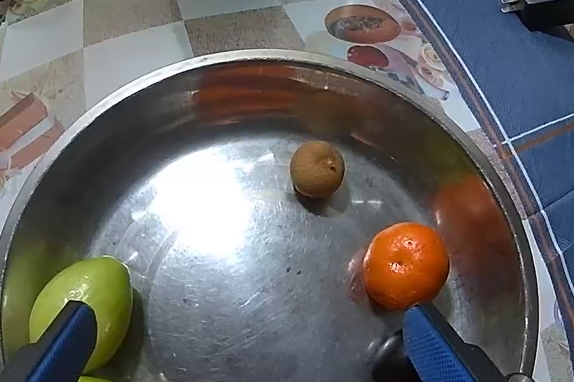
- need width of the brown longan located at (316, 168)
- about 1.0 inches
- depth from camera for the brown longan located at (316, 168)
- about 6.2 inches
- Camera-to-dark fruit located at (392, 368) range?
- about 5.1 inches
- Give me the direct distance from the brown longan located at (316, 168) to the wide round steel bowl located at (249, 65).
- about 2.3 inches
